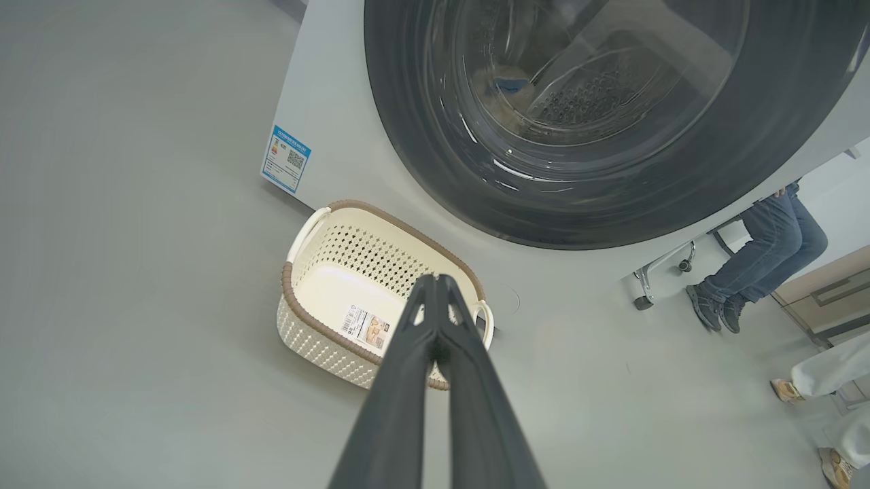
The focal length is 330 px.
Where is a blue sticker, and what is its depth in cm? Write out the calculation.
Pixel: (288, 153)
Edges: (267, 152), (304, 167)
Size in the image = √((304 − 267)² + (167 − 152)²) = 40 px
Real size ≈ 7.0 cm
Distance = focal length × real size / size in the image = 330 × 7.0 / 40 = 57.8 cm
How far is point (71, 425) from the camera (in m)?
0.310
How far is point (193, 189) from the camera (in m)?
0.533
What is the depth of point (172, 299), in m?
0.429
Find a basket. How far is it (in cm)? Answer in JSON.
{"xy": [361, 257], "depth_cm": 57.6}
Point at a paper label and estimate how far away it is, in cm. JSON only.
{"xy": [367, 328], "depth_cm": 54.4}
